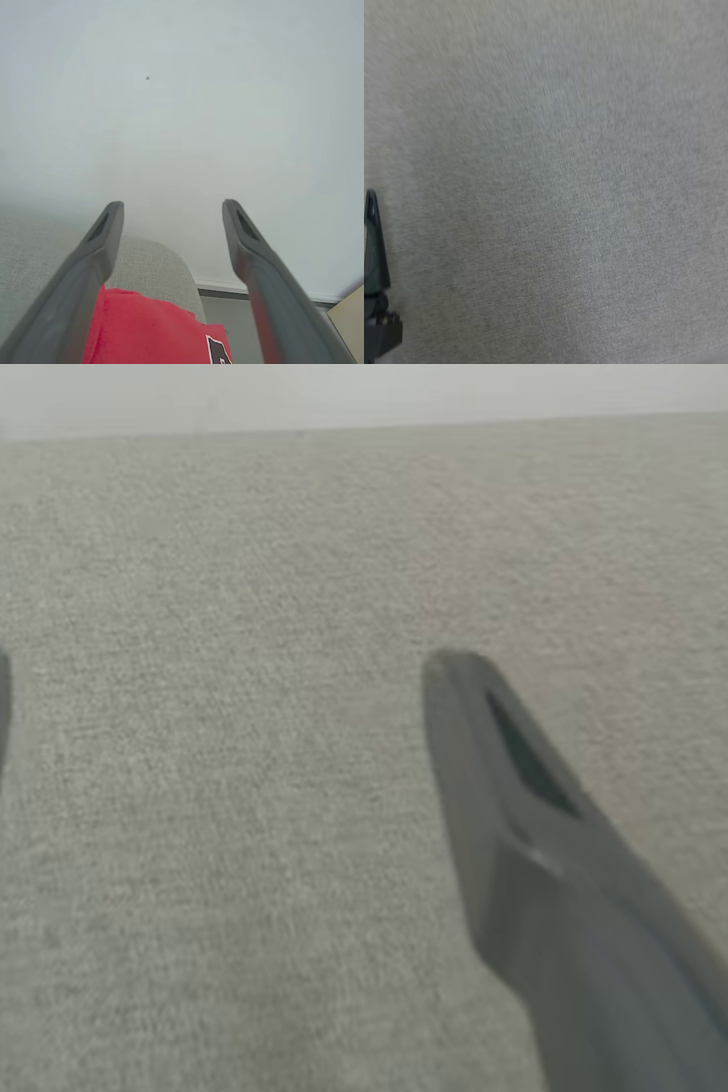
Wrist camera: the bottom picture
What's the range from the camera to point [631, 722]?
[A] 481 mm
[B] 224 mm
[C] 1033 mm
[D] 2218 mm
B

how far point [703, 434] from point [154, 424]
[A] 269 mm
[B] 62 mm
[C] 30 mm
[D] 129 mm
A

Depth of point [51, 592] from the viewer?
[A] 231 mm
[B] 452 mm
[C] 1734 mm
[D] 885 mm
A

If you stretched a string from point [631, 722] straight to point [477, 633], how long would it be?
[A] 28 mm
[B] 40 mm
B

